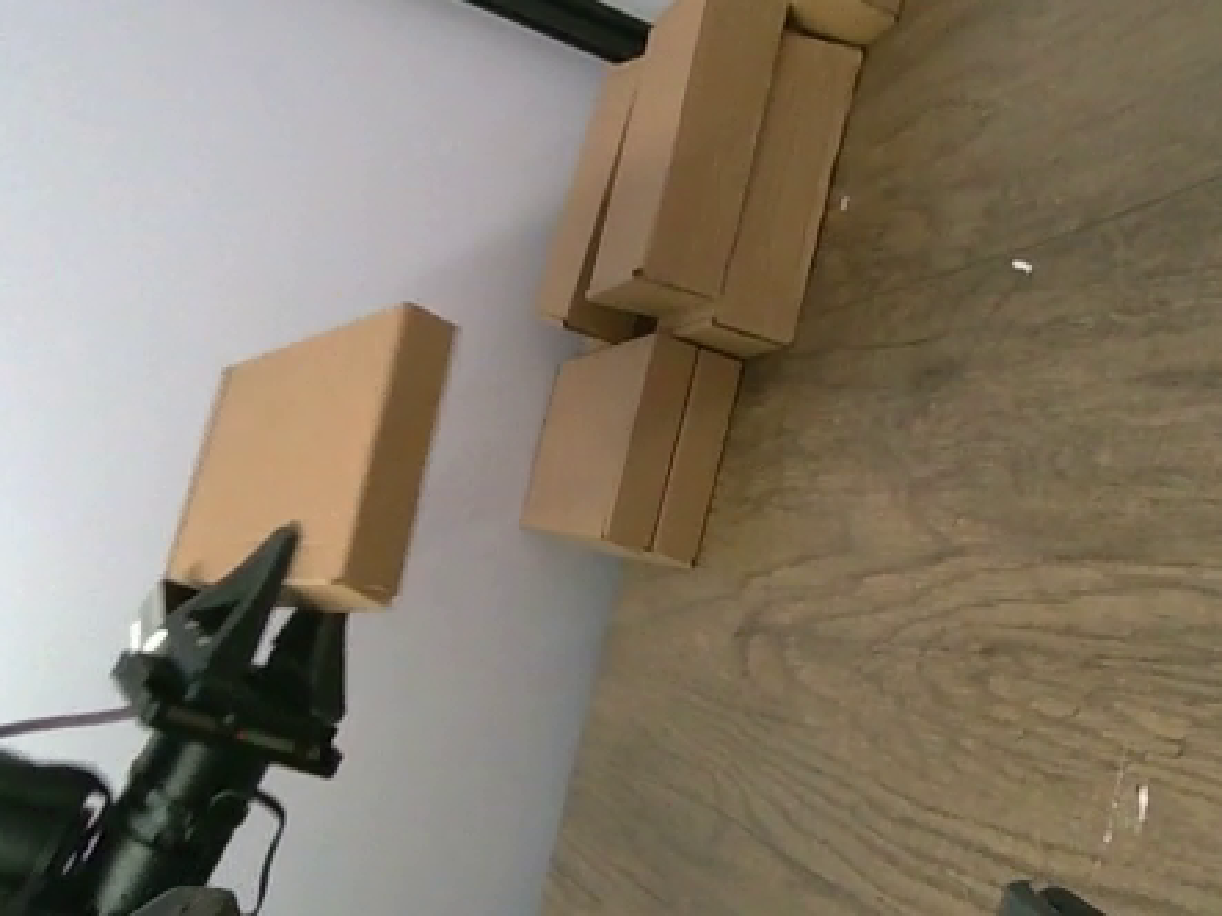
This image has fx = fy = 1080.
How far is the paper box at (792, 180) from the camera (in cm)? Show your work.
Physical span ≈ 19.0 cm
Endpoints: (725, 350), (845, 48)
Span in the image = √((845 - 725)² + (350 - 48)²) = 325 px
Depth = focal length · physical span / span in the image = 1080 · 19.0 / 325 = 63.1 cm
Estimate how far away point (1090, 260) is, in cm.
42.0
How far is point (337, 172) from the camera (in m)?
0.790
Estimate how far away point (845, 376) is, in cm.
57.2
